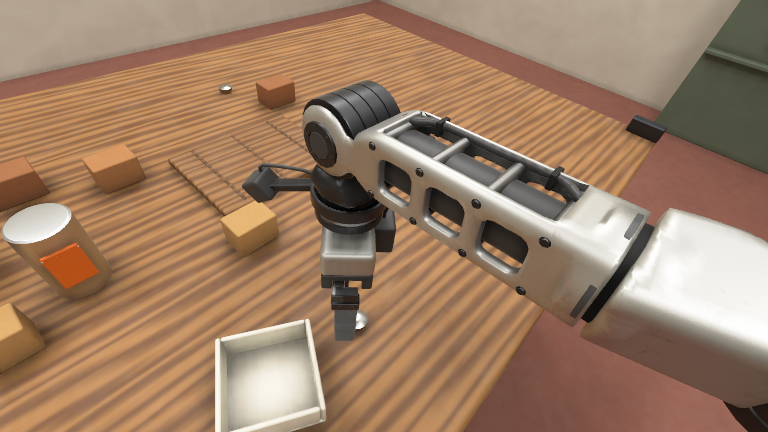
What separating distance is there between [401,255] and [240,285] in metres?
0.25

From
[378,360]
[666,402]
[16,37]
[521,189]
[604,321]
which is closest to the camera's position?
[604,321]

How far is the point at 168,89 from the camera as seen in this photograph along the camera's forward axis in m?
0.88

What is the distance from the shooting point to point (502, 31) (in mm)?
3445

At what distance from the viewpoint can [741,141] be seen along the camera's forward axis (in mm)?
2416

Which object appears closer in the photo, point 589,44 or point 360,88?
point 360,88

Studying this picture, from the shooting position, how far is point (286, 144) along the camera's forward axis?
0.75 m

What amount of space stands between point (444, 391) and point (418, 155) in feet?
1.17

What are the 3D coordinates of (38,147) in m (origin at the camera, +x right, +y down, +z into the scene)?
(-0.655, -0.130, 0.692)

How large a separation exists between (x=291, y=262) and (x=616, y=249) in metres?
0.48

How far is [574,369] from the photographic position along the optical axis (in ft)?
4.38

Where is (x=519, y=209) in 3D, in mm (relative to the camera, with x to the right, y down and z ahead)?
(67, -3, 180)

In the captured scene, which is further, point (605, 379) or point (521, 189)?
point (605, 379)

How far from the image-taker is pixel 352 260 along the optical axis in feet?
1.01

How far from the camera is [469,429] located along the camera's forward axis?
116.0 centimetres

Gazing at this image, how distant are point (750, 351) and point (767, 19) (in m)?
3.07

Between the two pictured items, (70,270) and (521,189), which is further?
(70,270)

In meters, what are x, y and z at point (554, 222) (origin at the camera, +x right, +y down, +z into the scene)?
(0.080, 0.003, 0.172)

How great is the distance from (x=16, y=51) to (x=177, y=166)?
2603mm

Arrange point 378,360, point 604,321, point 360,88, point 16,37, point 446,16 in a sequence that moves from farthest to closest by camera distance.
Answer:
point 446,16
point 16,37
point 378,360
point 360,88
point 604,321

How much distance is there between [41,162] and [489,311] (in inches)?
32.48

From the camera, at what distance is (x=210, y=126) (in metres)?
0.80

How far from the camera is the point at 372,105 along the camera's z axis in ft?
0.84
